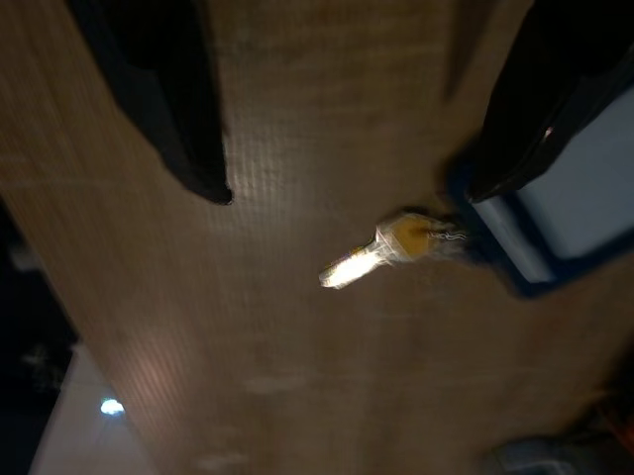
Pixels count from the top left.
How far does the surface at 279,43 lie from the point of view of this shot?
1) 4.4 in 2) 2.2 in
1
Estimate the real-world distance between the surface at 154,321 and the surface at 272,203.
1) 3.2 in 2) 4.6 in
1
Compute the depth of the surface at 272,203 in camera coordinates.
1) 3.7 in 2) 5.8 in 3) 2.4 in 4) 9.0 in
2
